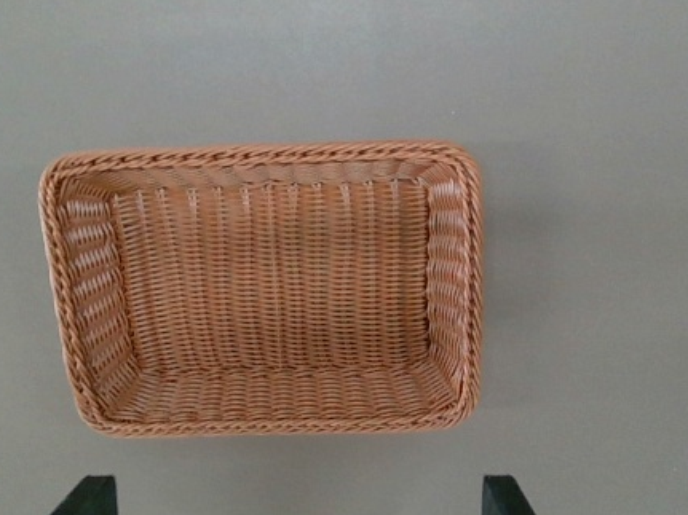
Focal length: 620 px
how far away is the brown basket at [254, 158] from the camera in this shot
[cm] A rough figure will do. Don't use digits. forty-seven centimetres
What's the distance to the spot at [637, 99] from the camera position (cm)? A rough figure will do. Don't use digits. fifty-one centimetres
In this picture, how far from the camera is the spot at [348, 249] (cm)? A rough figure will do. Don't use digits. fifty-four centimetres
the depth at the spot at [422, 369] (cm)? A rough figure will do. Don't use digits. fifty-six centimetres
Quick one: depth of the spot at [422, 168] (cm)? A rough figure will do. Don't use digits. fifty centimetres
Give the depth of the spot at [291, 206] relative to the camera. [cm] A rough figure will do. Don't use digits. fifty-three centimetres
